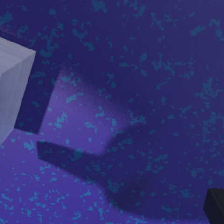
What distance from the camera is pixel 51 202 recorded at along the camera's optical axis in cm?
15.1

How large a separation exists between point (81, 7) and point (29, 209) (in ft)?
0.397

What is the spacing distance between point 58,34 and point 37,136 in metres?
0.055

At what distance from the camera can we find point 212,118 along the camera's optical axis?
131 millimetres

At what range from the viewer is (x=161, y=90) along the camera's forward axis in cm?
12.5

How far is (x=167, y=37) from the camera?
0.378 ft

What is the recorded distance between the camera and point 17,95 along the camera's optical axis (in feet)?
0.363

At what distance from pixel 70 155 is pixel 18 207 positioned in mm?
51

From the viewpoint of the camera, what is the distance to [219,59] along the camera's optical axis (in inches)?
4.70

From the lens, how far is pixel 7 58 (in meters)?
0.092

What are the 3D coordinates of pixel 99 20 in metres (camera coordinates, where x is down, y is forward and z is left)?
(-0.041, 0.111, 0.006)

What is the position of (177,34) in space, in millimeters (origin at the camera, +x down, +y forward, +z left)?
(-35, 115, -30)

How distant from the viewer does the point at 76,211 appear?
0.506 feet

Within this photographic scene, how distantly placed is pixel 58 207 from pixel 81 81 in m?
0.081

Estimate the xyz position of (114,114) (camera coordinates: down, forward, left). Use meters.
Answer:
(0.001, 0.129, -0.001)

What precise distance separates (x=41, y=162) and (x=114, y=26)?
0.083 meters

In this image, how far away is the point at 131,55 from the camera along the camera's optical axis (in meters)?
0.118
